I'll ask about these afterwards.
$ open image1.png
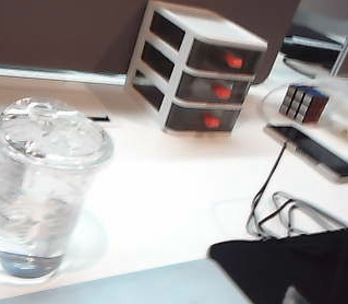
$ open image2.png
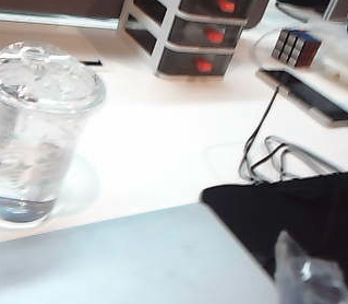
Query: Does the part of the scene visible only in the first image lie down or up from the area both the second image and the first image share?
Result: Up.
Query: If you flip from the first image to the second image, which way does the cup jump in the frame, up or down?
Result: Up.
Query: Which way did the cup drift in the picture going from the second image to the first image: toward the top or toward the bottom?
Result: Toward the bottom.
